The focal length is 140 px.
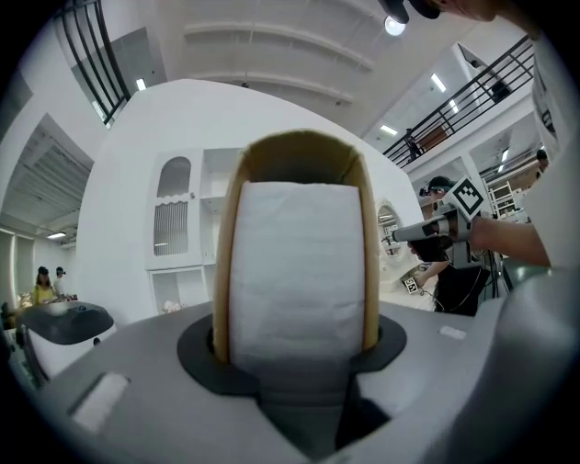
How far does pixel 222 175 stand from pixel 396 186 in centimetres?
198.2

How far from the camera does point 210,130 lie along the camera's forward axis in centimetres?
92.8

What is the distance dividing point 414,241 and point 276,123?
146.2 centimetres

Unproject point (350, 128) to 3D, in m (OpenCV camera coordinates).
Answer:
(1.862, -3.195, 3.446)

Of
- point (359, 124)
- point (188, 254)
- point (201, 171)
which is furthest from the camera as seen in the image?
point (359, 124)

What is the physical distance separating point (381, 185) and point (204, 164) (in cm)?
171.2

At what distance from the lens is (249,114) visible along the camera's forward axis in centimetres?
108.0

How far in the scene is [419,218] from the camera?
1545mm

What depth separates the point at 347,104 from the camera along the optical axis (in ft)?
9.966

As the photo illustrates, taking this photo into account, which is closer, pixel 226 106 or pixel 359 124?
pixel 226 106

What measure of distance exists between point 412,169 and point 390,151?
1226 millimetres

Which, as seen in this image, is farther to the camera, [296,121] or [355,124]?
[355,124]

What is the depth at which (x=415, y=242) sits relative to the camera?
22.3 centimetres

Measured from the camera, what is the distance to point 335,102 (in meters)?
3.113

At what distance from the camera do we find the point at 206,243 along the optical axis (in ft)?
2.102

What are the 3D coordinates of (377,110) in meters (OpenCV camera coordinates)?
(2.591, -3.603, 2.875)

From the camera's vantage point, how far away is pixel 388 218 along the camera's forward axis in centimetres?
130.0

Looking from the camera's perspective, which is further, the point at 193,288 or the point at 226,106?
the point at 226,106

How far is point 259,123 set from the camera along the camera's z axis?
1082mm

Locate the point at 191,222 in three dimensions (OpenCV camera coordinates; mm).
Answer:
(-447, -40, 555)

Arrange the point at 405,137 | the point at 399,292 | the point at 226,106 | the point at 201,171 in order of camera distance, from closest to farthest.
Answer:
the point at 201,171 < the point at 399,292 < the point at 226,106 < the point at 405,137

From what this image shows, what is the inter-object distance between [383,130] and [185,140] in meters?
5.403

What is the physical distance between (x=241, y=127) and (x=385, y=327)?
1464 millimetres
